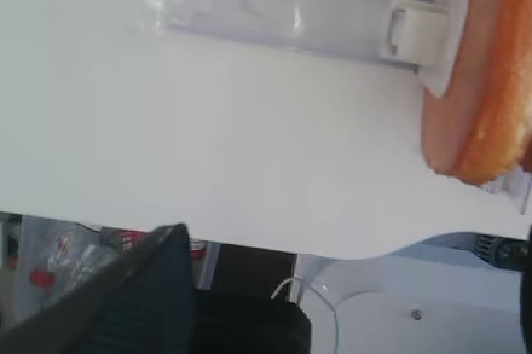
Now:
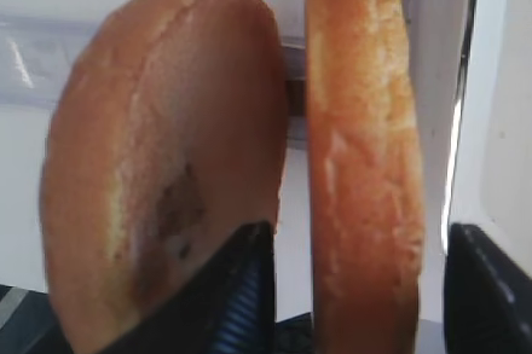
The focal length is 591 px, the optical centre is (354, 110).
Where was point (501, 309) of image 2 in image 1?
on the gripper
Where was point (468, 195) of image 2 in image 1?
out of view
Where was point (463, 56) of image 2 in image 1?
out of view
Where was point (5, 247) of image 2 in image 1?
[144, 186]
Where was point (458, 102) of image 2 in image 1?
out of view
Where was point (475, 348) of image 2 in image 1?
on the gripper
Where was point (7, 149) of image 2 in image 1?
[187, 83]
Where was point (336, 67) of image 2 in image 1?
out of view
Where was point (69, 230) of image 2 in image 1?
[524, 21]
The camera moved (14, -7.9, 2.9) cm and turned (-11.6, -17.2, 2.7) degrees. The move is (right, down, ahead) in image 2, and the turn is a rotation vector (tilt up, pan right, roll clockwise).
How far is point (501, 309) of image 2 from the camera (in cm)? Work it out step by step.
Match in image 1: it moves with the camera, so can't triangulate
Depth ≈ 8.4 cm
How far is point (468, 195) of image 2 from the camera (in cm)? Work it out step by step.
Match in image 1: out of view, so can't triangulate
Depth ≈ 19.7 cm
